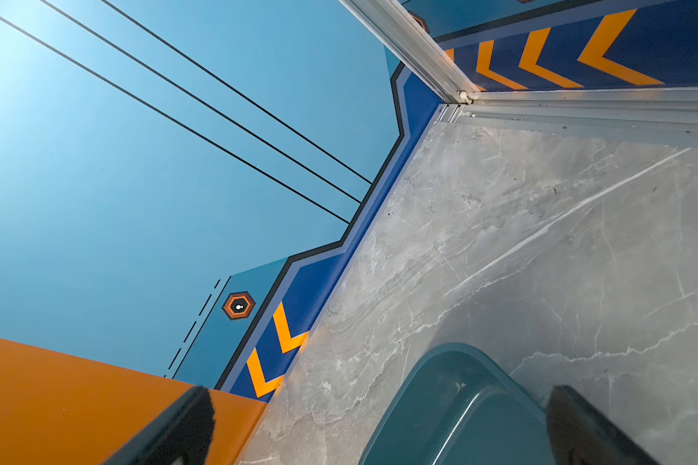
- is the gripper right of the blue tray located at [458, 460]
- No.
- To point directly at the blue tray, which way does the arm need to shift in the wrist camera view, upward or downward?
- In image space, the end effector points at the blue tray after moving down.
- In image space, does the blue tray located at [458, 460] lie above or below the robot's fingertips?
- The blue tray located at [458, 460] appears below the robot's fingertips in the photo.
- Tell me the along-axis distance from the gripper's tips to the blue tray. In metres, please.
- Counting only the direction the gripper points, the blue tray is ahead of the jaw tips by 0.096 m.
